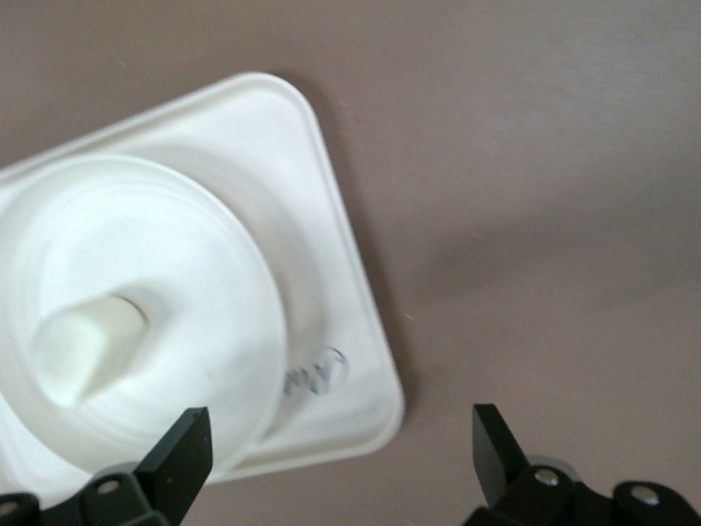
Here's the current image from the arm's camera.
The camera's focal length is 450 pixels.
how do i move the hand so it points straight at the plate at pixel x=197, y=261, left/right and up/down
Translate 9.0 cm left and 4.2 cm up.
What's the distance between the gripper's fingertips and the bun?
Approximately 17.0 cm.
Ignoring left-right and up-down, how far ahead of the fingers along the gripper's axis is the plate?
10.3 cm along the approach axis.
